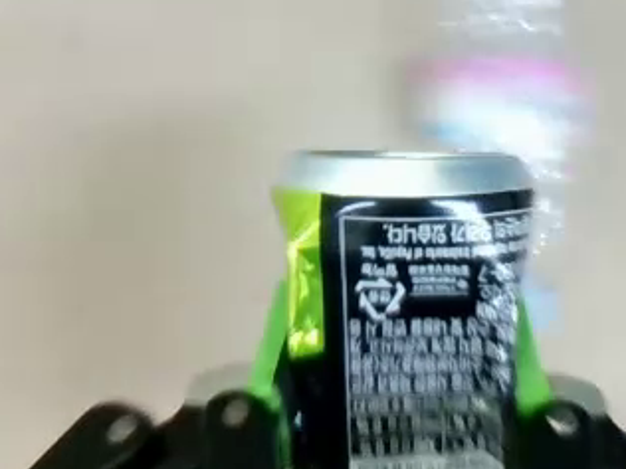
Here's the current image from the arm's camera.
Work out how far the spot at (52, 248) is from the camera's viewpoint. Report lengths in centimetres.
28.3 centimetres
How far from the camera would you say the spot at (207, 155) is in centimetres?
29.2 centimetres
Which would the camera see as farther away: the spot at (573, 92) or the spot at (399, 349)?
The spot at (573, 92)
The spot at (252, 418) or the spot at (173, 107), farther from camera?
The spot at (173, 107)
